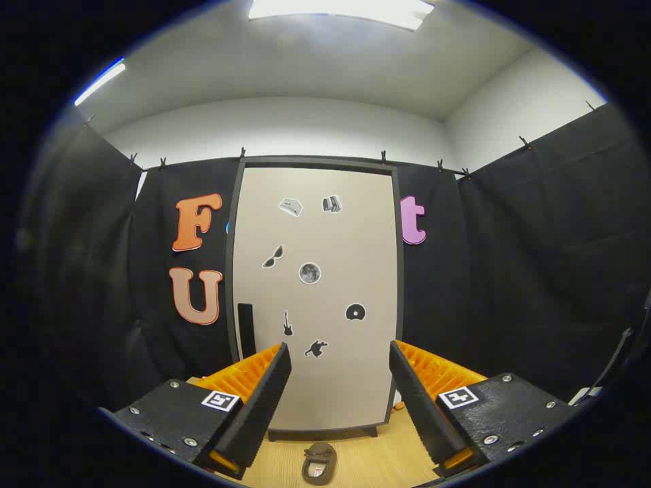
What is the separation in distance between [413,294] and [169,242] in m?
1.29

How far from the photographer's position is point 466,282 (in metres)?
1.00

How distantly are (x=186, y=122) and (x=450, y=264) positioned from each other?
8.052 ft

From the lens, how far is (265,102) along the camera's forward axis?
62.70 inches

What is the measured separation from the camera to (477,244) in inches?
39.21

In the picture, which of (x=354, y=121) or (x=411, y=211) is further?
(x=354, y=121)

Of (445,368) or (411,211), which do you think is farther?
(411,211)

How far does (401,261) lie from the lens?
1.463 ft

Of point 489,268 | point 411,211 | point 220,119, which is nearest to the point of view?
point 489,268

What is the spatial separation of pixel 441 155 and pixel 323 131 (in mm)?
1095

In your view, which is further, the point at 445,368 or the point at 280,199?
the point at 280,199

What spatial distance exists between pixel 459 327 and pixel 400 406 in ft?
2.08

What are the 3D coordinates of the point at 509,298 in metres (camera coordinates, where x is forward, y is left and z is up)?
(0.739, -0.852, -0.282)

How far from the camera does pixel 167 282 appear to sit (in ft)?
2.99

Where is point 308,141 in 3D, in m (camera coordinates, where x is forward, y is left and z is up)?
(1.547, 0.143, 0.911)

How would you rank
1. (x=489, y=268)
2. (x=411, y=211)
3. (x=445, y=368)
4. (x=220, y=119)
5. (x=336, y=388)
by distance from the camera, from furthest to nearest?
(x=220, y=119) > (x=411, y=211) > (x=489, y=268) > (x=336, y=388) > (x=445, y=368)

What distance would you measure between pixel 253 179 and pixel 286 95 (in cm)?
196.3

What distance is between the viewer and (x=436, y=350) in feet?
3.07

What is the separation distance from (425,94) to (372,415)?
8.531 feet

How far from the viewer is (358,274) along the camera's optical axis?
433 mm

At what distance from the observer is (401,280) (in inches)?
17.28

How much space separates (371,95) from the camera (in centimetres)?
167.2

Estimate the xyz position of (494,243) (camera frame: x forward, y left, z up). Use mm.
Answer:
(882, -840, 12)
